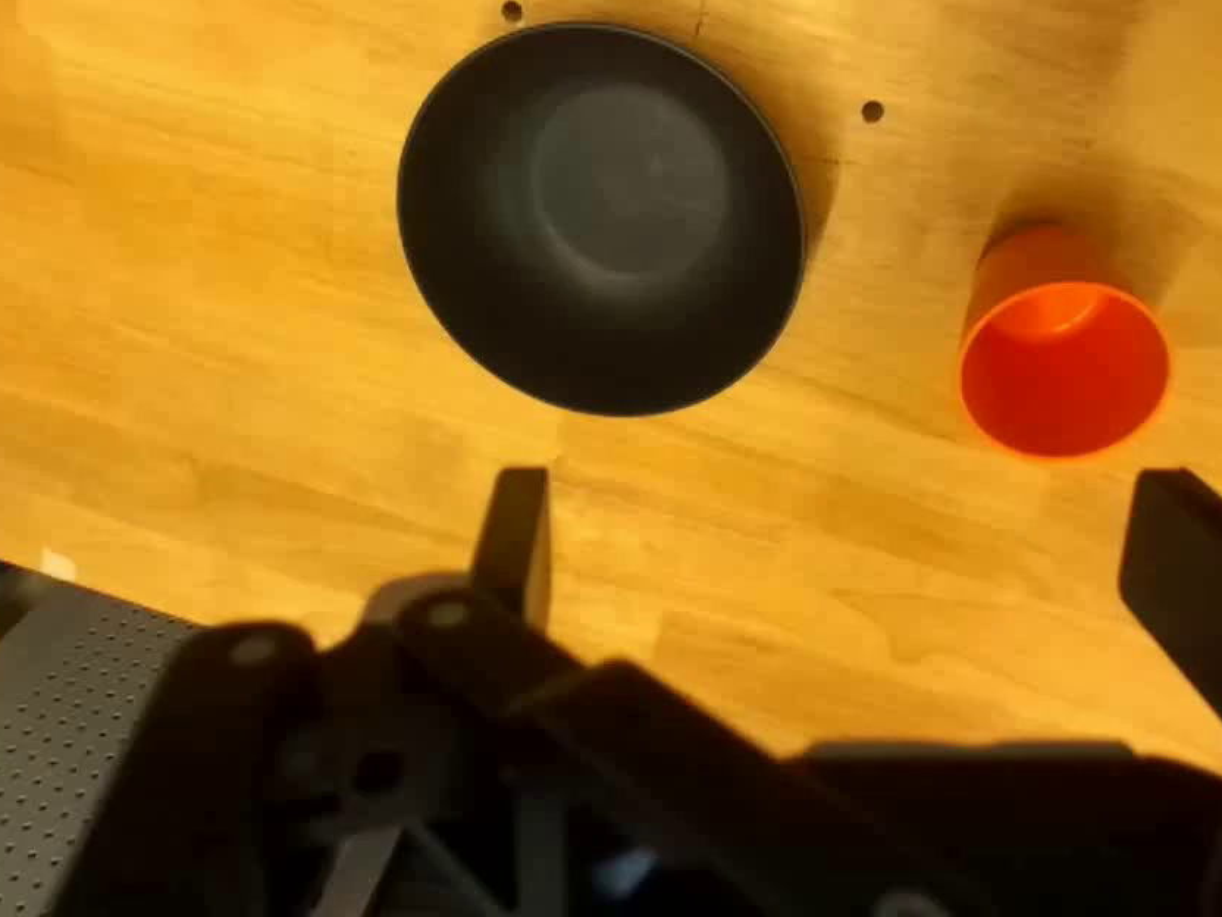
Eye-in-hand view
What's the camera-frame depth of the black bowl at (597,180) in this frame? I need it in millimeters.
It's roughly 499 mm from the lens.
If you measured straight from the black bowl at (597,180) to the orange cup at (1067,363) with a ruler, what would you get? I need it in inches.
Roughly 8.8 in.
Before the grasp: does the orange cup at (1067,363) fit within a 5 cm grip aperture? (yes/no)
No
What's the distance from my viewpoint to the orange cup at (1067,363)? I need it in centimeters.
The depth is 45.7 cm.
